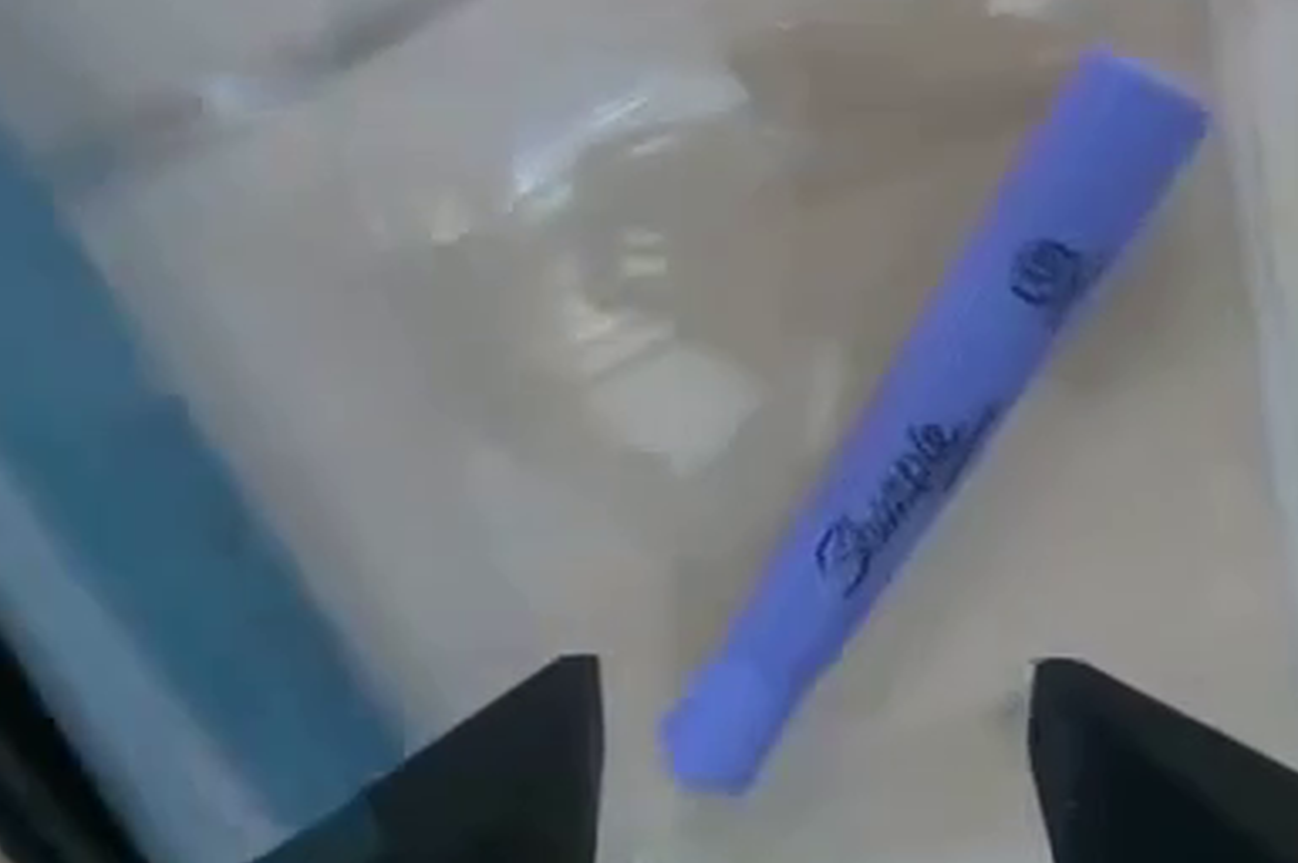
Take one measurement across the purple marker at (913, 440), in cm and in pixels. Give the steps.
True span ≈ 12.5 cm
Edge pixels: (685, 784), (1156, 77)
Span in pixels = √((1156 − 685)² + (784 − 77)²) = 850 px
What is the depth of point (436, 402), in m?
0.178
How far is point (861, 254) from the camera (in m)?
0.159
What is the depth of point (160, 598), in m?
0.189
